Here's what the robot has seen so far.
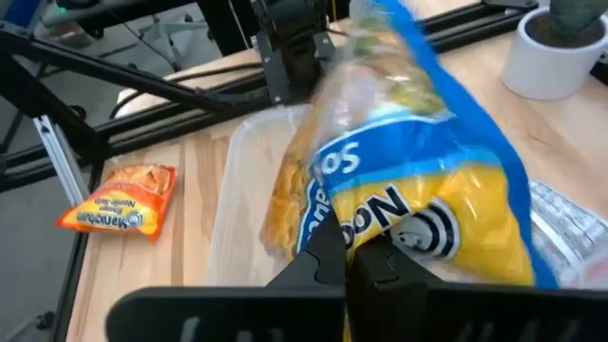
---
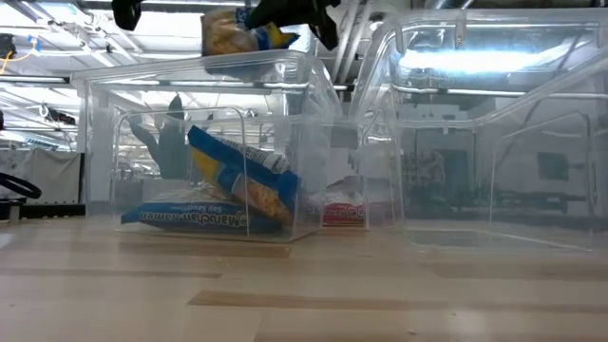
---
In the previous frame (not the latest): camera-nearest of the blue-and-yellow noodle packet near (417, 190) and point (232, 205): The blue-and-yellow noodle packet near (417, 190).
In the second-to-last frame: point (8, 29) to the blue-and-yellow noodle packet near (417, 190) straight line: 48.8cm.
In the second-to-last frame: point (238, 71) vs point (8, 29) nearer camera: Point (8, 29).
